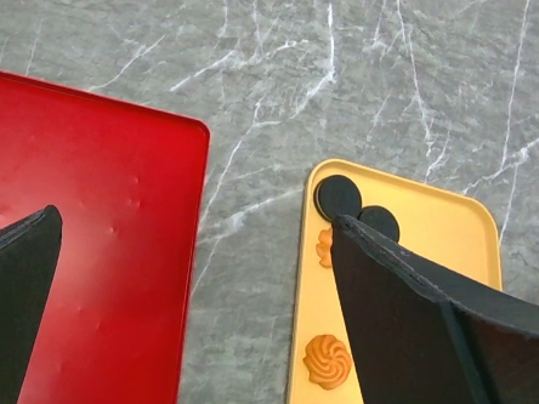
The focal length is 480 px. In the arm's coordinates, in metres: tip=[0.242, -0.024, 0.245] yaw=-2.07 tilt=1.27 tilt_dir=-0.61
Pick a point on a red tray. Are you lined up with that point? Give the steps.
Red tray: at (29, 144)
Spot straight below the gripper: (101, 297)
Error right in the image ≈ -0.067 m
Error up in the image ≈ 0.113 m
Image right, in the arm's axes = (cos(yaw), sin(yaw)) = (cos(-2.07), sin(-2.07)) = (-0.479, -0.878)
Image up, in the arm's axes = (-sin(yaw), cos(yaw)) = (0.878, -0.479)
Move = error right × image right + error up × image up = -0.067 × (-0.479, -0.878) + 0.113 × (0.878, -0.479) = (0.131, 0.005) m
Goal = tip + move = (0.242, -0.024) + (0.131, 0.005) = (0.373, -0.019) m
Length of the move = √(0.131² + 0.005²) = 0.131 m
Lined up (within 0.02 m)? 0.131 ≥ 0.02, so no
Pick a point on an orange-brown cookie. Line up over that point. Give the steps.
Orange-brown cookie: at (327, 360)
Spot straight below the gripper: (101, 297)
Error right in the image ≈ 0.183 m
Error up in the image ≈ -0.043 m
Image right, in the arm's axes = (cos(yaw), sin(yaw)) = (cos(-2.07), sin(-2.07)) = (-0.479, -0.878)
Image up, in the arm's axes = (-sin(yaw), cos(yaw)) = (0.878, -0.479)
Move = error right × image right + error up × image up = 0.183 × (-0.479, -0.878) + (-0.043) × (0.878, -0.479) = (-0.125, -0.140) m
Goal = tip + move = (0.242, -0.024) + (-0.125, -0.140) = (0.117, -0.164) m
Length of the move = √((-0.125)² + (-0.140)²) = 0.188 m
Lined up before moving (within 0.02 m)? 0.188 ≥ 0.02, so no
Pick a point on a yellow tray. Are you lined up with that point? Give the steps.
Yellow tray: at (446, 225)
Spot straight below the gripper: (101, 297)
Error right in the image ≈ 0.334 m
Error up in the image ≈ 0.085 m
Image right, in the arm's axes = (cos(yaw), sin(yaw)) = (cos(-2.07), sin(-2.07)) = (-0.479, -0.878)
Image up, in the arm's axes = (-sin(yaw), cos(yaw)) = (0.878, -0.479)
Move = error right × image right + error up × image up = 0.334 × (-0.479, -0.878) + 0.085 × (0.878, -0.479) = (-0.085, -0.334) m
Goal = tip + move = (0.242, -0.024) + (-0.085, -0.334) = (0.157, -0.358) m
Length of the move = √((-0.085)² + (-0.334)²) = 0.345 m
Lined up (within 0.02 m)? 0.345 ≥ 0.02, so no
